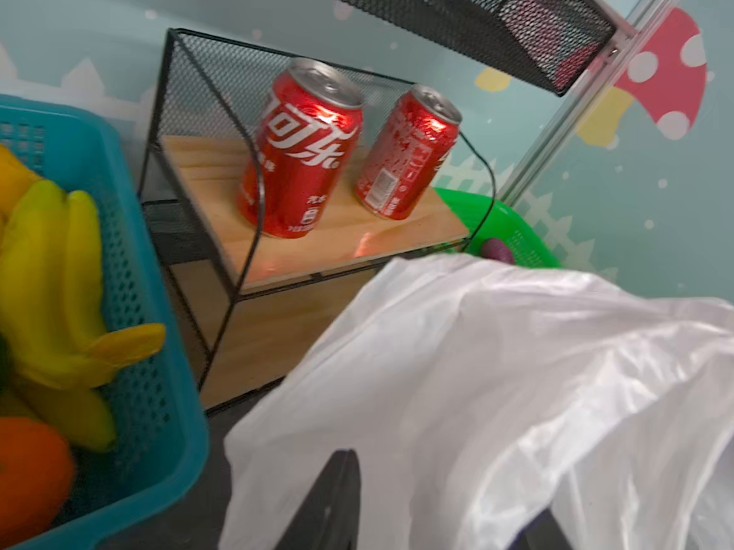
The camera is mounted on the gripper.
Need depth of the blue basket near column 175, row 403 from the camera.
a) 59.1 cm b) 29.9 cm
b
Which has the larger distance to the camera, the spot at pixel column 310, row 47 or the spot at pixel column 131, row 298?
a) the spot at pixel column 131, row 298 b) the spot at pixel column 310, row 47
b
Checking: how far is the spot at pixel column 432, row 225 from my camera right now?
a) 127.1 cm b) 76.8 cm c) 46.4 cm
c
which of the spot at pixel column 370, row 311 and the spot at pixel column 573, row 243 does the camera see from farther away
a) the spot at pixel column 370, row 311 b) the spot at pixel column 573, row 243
b
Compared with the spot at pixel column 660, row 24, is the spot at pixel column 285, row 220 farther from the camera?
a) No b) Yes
a
